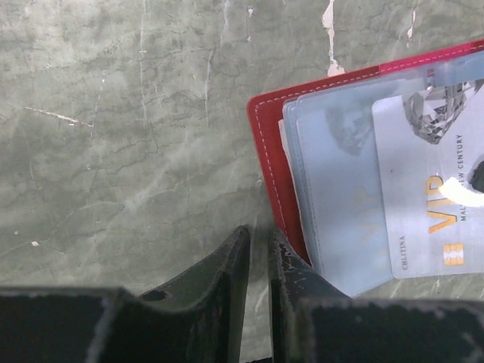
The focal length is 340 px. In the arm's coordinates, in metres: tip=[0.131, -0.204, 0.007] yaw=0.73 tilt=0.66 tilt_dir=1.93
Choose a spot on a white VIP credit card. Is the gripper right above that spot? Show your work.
White VIP credit card: at (447, 126)
Going straight down, the gripper lands at: (255, 229)
Gap right in the image: about 0.071 m
Gap up in the image: about 0.046 m
Image right, in the arm's axes = (cos(yaw), sin(yaw)) = (cos(0.73), sin(0.73)) = (0.745, 0.667)
Image up, in the arm's axes = (-sin(yaw), cos(yaw)) = (-0.667, 0.745)
Move = gap right * image right + gap up * image up = 0.071 * (0.745, 0.667) + 0.046 * (-0.667, 0.745) = (0.022, 0.082) m
New position = tip + move = (0.131, -0.204) + (0.022, 0.082) = (0.153, -0.122) m
Distance to move = sqrt(0.022^2 + 0.082^2) = 0.085 m
Lined up (within 0.02 m)? 0.085 >= 0.02, so no
